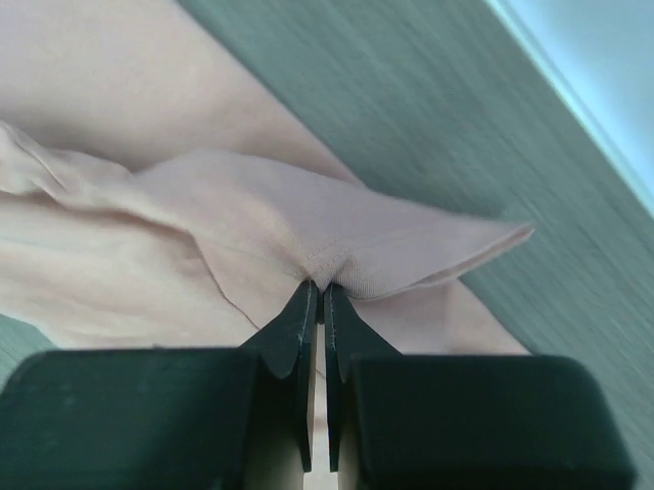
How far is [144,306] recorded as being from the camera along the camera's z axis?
0.22 m

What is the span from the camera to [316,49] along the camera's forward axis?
23.2 cm

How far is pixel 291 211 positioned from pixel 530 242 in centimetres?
15.5

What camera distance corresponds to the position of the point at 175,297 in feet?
0.72

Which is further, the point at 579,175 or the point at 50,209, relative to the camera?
the point at 579,175

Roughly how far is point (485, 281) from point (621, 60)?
0.14 m

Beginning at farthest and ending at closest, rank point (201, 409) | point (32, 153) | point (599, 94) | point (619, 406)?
point (619, 406) → point (599, 94) → point (32, 153) → point (201, 409)

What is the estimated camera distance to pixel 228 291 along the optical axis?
0.721 feet

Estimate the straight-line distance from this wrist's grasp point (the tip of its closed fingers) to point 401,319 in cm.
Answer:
10.1

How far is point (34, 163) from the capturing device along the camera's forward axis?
19.8 cm

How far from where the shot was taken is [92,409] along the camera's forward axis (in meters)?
0.03

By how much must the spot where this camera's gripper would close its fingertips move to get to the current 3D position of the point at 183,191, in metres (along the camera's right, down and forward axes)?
(-0.071, -0.045, 0.053)

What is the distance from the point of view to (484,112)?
0.24 meters

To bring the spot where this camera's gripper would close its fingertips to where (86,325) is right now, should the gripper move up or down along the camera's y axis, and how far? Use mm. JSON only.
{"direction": "down", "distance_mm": 28}

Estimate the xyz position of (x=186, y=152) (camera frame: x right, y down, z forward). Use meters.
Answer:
(-0.082, -0.053, 0.229)

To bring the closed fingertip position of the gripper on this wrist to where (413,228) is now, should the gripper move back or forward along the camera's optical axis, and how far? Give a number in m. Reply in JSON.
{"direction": "forward", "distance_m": 0.073}

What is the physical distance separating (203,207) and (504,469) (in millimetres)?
191

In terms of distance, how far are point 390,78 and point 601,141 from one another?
0.463ft

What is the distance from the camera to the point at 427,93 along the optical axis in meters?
0.24

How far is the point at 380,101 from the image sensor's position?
0.778 feet

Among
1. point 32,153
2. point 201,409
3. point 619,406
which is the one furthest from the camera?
point 619,406

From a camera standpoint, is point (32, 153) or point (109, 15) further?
point (109, 15)

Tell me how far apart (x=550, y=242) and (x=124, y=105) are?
27.0 cm

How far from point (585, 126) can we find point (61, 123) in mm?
313

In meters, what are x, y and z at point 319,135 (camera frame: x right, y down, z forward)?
(-0.005, -0.064, 0.236)

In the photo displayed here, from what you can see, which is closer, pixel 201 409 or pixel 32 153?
pixel 201 409

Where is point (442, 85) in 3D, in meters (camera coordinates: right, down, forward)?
(0.069, -0.096, 0.239)
